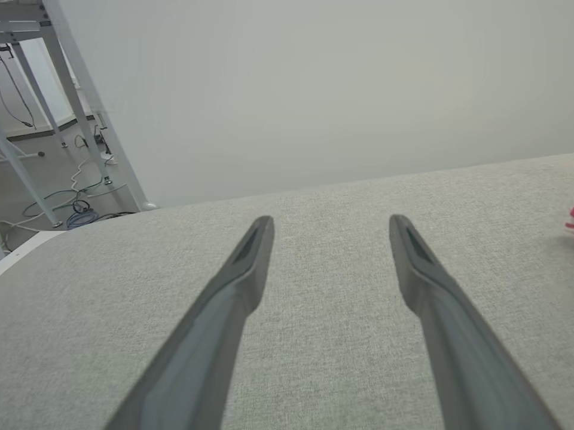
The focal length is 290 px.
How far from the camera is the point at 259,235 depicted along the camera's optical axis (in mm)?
96

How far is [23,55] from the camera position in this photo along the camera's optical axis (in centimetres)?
194.5

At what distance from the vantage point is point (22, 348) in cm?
25.9

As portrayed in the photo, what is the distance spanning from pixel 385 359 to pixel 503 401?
6.02 inches

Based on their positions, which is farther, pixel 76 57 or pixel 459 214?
pixel 76 57

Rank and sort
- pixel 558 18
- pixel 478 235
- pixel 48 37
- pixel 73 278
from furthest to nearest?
pixel 48 37
pixel 558 18
pixel 73 278
pixel 478 235

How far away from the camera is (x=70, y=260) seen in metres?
0.361

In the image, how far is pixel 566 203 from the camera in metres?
0.277

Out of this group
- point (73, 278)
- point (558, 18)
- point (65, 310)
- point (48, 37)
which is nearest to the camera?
point (65, 310)

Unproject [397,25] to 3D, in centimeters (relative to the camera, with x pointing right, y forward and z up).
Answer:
(19.8, 48.5, 34.0)

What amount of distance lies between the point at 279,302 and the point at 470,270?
16.2 cm

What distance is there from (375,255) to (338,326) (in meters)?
0.080

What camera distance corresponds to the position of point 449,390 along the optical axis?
58mm

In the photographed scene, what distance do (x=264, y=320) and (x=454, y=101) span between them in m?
0.580

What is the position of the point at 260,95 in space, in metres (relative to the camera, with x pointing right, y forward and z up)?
(-0.050, 0.568, 0.235)

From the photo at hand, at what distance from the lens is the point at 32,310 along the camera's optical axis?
11.79 inches

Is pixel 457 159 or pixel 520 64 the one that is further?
pixel 457 159

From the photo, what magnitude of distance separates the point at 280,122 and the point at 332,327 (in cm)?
47.4

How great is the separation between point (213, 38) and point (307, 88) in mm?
186

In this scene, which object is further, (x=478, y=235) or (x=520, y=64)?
(x=520, y=64)

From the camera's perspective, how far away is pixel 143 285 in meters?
0.292

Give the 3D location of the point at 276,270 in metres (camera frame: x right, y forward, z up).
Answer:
(-0.009, 0.272, -0.051)

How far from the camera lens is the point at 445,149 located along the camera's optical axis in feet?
2.014
